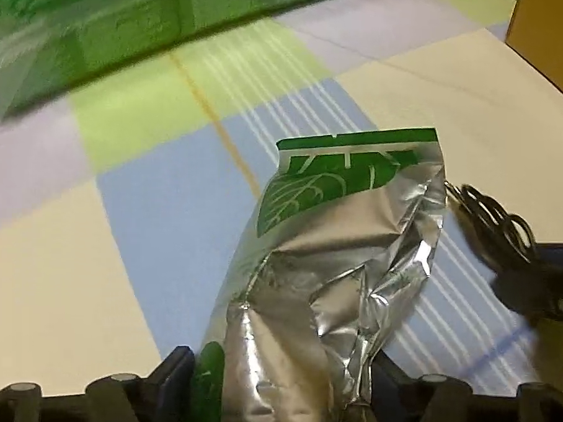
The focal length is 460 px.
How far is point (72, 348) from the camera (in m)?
0.172
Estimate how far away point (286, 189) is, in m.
0.157
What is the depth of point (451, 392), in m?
0.091
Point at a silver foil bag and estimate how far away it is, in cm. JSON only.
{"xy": [339, 241], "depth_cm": 14.1}
